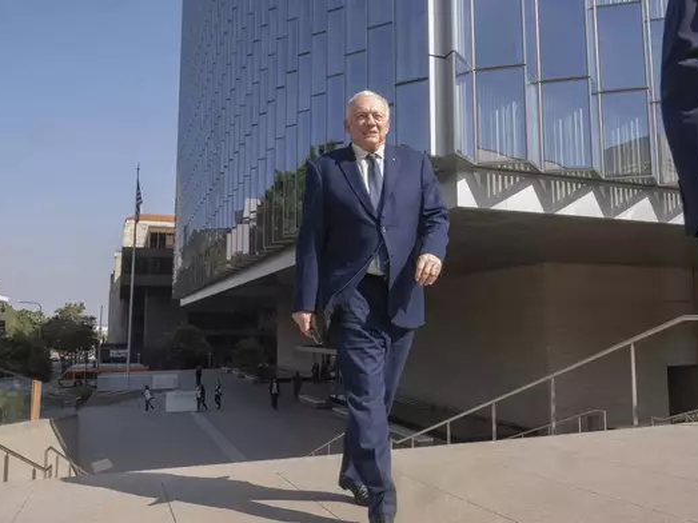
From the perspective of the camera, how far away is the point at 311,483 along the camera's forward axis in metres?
3.67

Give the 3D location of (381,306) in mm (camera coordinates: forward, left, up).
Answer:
(2916, -150, -209)

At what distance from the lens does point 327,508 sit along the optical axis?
10.2 ft

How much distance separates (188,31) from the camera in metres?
51.4

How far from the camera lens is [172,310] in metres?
79.3

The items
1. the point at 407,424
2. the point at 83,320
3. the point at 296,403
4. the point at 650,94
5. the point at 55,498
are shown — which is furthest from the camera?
the point at 83,320

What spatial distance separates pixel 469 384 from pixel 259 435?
7842 mm

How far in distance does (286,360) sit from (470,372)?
2791cm

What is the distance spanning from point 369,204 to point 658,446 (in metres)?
3.19

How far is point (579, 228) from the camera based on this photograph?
15.1m

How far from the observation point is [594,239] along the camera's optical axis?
645 inches

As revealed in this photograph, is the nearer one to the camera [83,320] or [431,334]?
[431,334]

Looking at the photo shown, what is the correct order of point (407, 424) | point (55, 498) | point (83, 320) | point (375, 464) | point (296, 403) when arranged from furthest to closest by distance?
1. point (83, 320)
2. point (296, 403)
3. point (407, 424)
4. point (55, 498)
5. point (375, 464)

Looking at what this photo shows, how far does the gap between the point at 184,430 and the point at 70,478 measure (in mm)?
21249

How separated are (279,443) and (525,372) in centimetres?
839

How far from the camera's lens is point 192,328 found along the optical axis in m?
63.1

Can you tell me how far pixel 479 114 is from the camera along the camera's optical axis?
13.1 meters

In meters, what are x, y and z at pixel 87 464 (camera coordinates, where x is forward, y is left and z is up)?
(18.09, 7.53, -5.86)

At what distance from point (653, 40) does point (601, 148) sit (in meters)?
2.74

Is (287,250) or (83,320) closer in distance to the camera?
(287,250)

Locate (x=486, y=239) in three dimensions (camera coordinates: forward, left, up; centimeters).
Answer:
(1660, -366, 59)

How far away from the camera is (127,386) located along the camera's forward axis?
43.9 m

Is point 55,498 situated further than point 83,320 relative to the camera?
No
